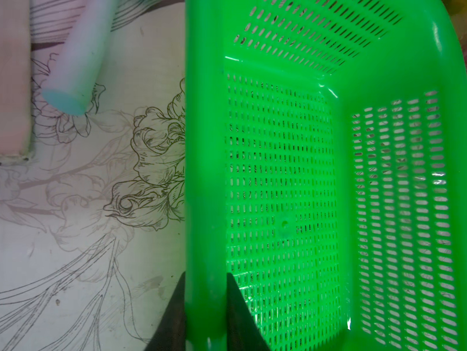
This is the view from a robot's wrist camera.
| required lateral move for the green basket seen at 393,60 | Right. |
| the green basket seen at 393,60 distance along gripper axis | 14.5 centimetres. |
